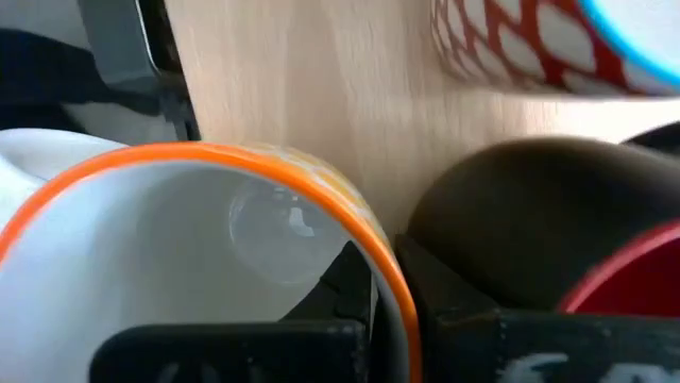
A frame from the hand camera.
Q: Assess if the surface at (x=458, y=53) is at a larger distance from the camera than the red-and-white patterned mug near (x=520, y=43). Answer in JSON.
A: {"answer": true}
